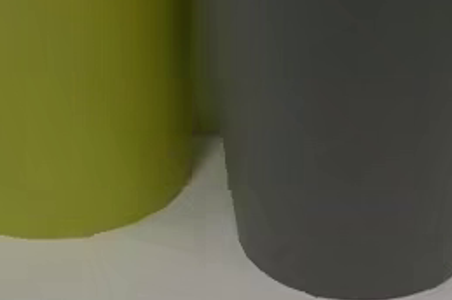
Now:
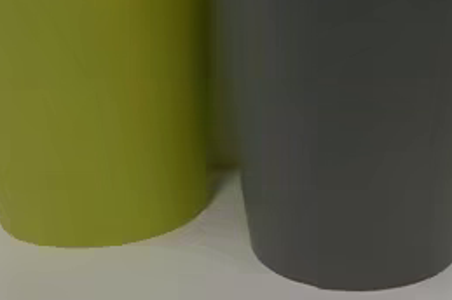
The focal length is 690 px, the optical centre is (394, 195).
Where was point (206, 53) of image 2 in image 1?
[186, 12]
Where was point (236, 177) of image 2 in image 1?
[219, 150]
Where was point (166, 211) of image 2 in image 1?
[142, 195]
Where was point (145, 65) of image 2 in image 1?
[113, 31]
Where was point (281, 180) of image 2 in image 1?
[276, 176]
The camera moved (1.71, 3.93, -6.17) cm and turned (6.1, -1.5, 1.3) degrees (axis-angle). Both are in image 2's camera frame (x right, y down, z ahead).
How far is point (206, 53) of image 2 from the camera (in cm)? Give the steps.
Match in image 1: (186, 12)
Lens distortion: small
With the camera's turn undone = (186, 12) rotated by (-6.1, 1.5, -1.3) degrees = (207, 94)
Disparity in y = 94 - 53 = 41 px
Pixels from centre = 94 - 195 = -101 px
Depth = (focal length * move down - pixels from centre * move ahead) / disparity = (690 * 3.93 - (-101) * (-6.17)) / 41 = (2711.7 - 623.17) / 41 = 2088.53 / 41 = 50.9 cm
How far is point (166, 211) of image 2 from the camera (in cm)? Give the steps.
Match in image 1: (142, 195)
Lens distortion: small
With the camera's turn undone = (142, 195) rotated by (-6.1, 1.5, -1.3) degrees = (162, 274)
Disparity in y = 274 - 211 = 63 px
Pixels from centre = 274 - 195 = 79 px
Depth = (focal length * move down - pixels from centre * move ahead) / disparity = (690 * 3.93 - 79 * (-6.17)) / 63 = (2711.7 - (-487.43)) / 63 = 3199.13 / 63 = 50.8 cm
